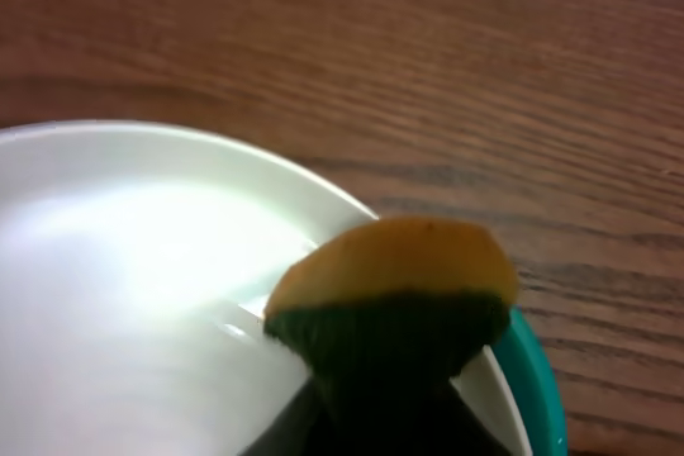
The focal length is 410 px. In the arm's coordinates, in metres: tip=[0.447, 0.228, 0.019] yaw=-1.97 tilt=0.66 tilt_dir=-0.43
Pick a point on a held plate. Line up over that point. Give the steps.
Held plate: at (127, 279)
Where the gripper would land: (374, 366)
Offset right in the picture ≈ -0.064 m
Offset up in the picture ≈ 0.023 m
Picture right, in the arm's axes = (cos(yaw), sin(yaw)) = (cos(-1.97), sin(-1.97)) = (-0.389, -0.921)
Picture up, in the arm's axes = (-sin(yaw), cos(yaw)) = (0.921, -0.389)
Move = offset right × picture right + offset up × picture up = -0.064 × (-0.389, -0.921) + 0.023 × (0.921, -0.389) = (0.046, 0.050) m
New position = tip + move = (0.447, 0.228) + (0.046, 0.050) = (0.493, 0.278) m
Distance to move = √(0.046² + 0.050²) = 0.068 m
Lined up to begin with (within 0.02 m)? 0.068 ≥ 0.02, so no
